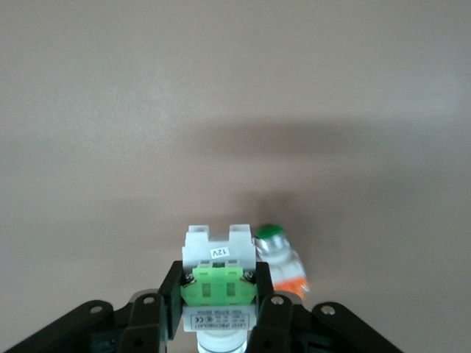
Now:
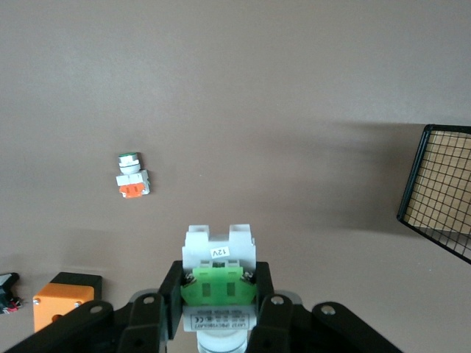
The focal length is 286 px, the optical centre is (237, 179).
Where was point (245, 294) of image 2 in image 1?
moved
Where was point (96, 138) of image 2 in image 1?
[213, 212]
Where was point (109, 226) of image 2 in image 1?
hidden
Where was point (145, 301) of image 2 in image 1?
on the gripper
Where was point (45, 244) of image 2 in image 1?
out of view
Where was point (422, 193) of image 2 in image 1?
out of view
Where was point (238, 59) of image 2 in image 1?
[434, 50]
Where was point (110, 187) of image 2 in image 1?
hidden
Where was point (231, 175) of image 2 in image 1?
[428, 235]
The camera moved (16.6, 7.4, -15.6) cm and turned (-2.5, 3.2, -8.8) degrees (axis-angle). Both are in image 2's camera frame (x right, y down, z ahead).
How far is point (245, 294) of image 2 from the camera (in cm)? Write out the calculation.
Match in image 1: it moved, so can't triangulate
Depth ≈ 14.1 cm
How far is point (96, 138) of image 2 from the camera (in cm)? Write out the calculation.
Match in image 1: (213, 212)
Lens distortion: small
Corrected for the turn = (213, 212) rotated by (2.5, -3.2, 8.8) degrees = (193, 194)
Disparity in x = 193 - 96 = 97 px
Pixels from centre = 193 - 237 = -44 px
Depth = (focal length × move right - pixels from centre × move ahead) / disparity = (286 × 16.6 - (-44) × (-15.6)) / 97 = (4747.6 - 686.4) / 97 = 4061.2 / 97 = 41.9 cm
